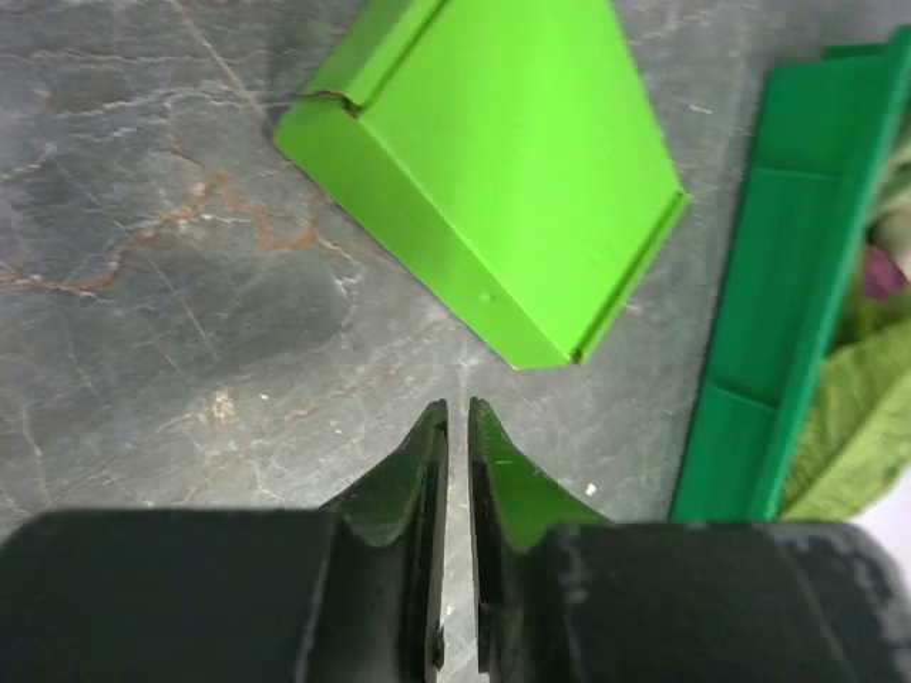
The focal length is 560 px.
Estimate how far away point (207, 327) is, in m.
0.14
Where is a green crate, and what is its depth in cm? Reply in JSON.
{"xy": [833, 113], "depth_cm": 25.3}
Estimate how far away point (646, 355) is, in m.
0.29
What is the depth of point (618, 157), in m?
0.18
